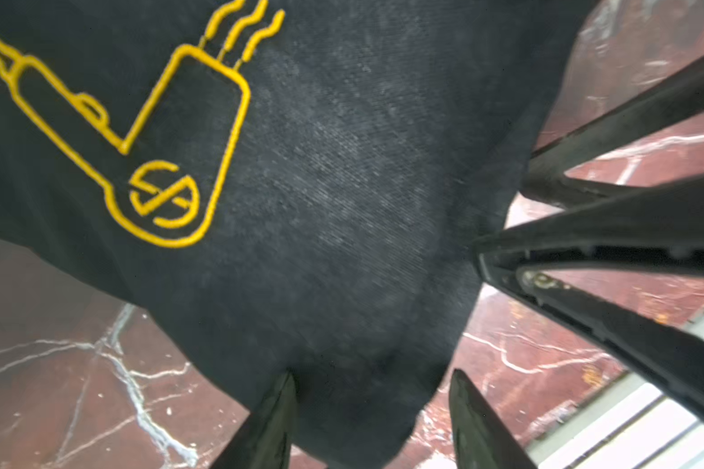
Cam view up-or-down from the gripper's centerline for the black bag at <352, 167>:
up
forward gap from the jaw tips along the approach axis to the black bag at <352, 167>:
1.1 in
